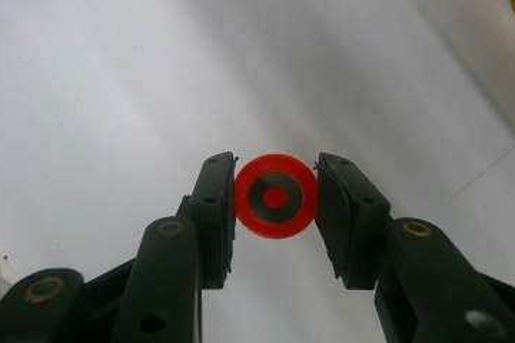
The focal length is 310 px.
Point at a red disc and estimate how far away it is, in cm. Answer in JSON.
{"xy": [275, 163], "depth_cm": 8.7}
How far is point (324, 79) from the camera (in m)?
0.168
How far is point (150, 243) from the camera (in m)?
0.068
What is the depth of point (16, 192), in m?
0.173
